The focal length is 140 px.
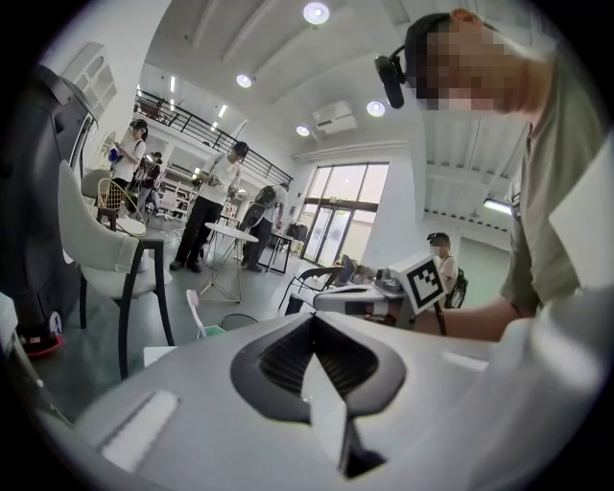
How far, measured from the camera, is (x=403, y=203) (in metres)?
3.558

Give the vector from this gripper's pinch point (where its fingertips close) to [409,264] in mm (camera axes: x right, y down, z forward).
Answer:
(134, -25, 73)

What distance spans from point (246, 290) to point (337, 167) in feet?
19.023

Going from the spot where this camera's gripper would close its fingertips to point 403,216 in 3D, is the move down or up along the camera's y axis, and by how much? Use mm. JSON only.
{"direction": "up", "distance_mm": 816}

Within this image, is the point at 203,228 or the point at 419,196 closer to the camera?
the point at 203,228

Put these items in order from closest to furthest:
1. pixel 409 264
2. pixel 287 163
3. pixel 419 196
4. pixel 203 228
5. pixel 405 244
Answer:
pixel 409 264
pixel 203 228
pixel 419 196
pixel 405 244
pixel 287 163

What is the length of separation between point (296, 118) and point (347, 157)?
250.3 centimetres

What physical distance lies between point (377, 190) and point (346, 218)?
4.582ft

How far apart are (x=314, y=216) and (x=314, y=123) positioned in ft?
12.129

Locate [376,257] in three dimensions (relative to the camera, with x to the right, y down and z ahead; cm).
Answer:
(184.1, 36.8, 377.9)

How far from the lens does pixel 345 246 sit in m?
4.772

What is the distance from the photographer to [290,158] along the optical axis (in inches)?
242.88

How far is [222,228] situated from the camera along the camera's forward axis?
1.090 metres

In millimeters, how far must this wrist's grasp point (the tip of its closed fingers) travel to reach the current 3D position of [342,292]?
137

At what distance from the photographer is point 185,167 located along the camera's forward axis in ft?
13.795

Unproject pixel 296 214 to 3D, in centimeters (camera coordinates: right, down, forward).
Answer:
(-54.4, -127.9, 610.0)

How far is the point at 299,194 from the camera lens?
6.190 meters

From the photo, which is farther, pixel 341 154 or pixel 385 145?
pixel 341 154

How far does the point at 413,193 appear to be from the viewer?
341.6 centimetres

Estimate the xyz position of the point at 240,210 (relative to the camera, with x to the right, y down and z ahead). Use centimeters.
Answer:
(-320.2, -156.1, 624.0)

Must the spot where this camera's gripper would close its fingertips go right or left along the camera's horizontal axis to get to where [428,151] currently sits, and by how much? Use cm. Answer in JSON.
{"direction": "right", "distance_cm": 166.8}

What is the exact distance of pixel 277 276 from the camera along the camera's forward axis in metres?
2.572

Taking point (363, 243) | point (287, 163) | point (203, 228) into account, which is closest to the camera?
point (203, 228)

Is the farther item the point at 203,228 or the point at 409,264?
the point at 203,228

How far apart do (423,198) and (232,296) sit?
3421mm

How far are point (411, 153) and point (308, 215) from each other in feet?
15.697

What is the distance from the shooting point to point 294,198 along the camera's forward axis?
6.340m
